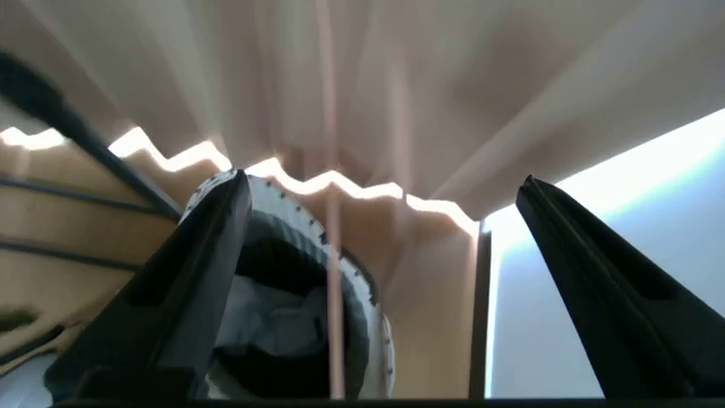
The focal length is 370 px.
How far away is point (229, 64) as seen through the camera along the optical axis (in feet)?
2.219

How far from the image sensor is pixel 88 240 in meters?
0.938

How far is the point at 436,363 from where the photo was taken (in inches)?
40.99

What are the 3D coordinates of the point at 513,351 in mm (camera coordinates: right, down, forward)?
(367, 352, 861)

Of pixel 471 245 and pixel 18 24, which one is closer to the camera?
pixel 18 24

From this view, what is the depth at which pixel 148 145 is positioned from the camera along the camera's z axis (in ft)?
3.296

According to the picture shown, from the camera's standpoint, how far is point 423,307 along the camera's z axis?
42.33 inches

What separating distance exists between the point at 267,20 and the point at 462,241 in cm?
83.6

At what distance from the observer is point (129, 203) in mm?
974

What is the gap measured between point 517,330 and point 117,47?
101.6 cm

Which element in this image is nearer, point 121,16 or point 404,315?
point 121,16

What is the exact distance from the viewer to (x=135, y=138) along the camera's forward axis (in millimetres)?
996

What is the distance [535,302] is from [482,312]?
229mm

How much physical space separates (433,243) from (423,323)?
240mm

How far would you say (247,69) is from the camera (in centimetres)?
69.3

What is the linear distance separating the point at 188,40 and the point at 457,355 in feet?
3.357

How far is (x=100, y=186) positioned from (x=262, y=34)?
0.688 metres

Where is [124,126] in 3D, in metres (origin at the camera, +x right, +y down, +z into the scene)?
(-0.620, -0.204, 0.950)

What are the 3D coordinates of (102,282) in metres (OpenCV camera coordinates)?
(-0.659, 0.202, 0.924)

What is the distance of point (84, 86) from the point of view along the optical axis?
76.2 cm

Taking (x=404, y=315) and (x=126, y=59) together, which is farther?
(x=404, y=315)
